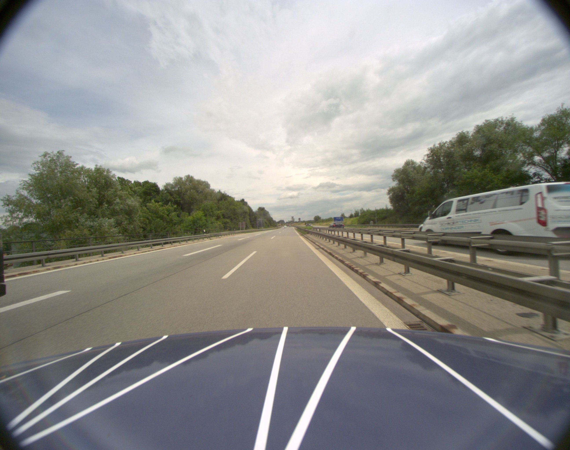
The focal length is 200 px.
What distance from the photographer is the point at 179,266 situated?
28.6 ft

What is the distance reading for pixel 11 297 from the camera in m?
2.03

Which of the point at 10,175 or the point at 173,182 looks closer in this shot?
the point at 10,175

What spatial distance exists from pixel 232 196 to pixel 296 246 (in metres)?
46.3

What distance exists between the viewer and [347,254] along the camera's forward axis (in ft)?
31.1

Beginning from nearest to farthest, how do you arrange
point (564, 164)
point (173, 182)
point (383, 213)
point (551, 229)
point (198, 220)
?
point (551, 229) → point (564, 164) → point (198, 220) → point (383, 213) → point (173, 182)

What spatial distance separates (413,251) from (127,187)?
61915mm

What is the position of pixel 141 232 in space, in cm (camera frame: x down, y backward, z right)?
(82, -3121, -2248)

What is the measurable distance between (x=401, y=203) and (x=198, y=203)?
5435cm

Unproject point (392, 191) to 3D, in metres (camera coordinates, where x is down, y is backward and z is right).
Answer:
(-7.41, -41.10, 21.88)

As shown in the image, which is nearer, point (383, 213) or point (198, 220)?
point (198, 220)

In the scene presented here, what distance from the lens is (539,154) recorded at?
1960cm

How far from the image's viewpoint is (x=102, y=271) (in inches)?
322

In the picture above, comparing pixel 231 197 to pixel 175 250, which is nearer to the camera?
pixel 175 250

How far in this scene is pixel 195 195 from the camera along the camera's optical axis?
58918 mm

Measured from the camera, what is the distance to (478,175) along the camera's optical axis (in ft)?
72.9

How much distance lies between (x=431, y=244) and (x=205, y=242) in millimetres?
21212

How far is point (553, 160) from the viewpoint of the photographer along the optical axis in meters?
19.0

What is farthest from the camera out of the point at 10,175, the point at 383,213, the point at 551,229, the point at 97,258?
the point at 383,213

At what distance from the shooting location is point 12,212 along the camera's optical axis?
2072 millimetres

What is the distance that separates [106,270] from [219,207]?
42.7 meters

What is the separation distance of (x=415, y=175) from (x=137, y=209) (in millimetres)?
50720

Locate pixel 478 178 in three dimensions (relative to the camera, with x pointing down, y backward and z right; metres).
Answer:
(-5.53, -22.57, 21.70)
